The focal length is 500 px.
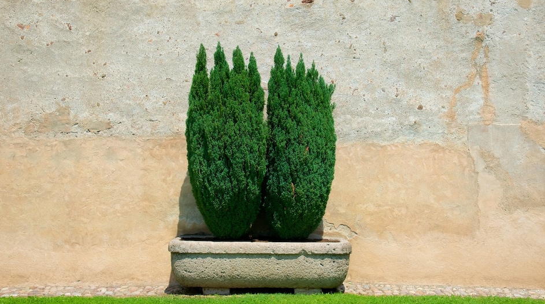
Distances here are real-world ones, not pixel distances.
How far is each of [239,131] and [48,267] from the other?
244 cm

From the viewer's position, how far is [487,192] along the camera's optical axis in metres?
5.04

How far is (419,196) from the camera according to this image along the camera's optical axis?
5.05 metres

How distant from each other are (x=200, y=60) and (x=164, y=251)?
6.38 ft

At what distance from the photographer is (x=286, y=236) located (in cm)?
467

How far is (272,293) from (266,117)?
1.68m

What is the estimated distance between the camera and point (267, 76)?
5.19m

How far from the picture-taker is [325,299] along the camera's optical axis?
4130 millimetres

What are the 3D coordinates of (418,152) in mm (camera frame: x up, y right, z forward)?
(-3, 1489, 5091)

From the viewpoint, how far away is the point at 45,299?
419cm

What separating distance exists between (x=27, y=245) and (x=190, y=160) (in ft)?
6.49

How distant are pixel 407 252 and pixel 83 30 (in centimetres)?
407

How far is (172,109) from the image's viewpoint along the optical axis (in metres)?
5.14

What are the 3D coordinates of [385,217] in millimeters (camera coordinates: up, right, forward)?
(-657, 1138, 5051)

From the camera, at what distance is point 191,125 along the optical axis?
14.9 ft

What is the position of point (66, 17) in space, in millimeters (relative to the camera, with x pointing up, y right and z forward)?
(1437, -2197, 5241)

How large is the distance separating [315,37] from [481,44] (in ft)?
5.65

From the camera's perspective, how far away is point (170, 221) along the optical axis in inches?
198

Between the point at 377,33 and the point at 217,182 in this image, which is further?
the point at 377,33
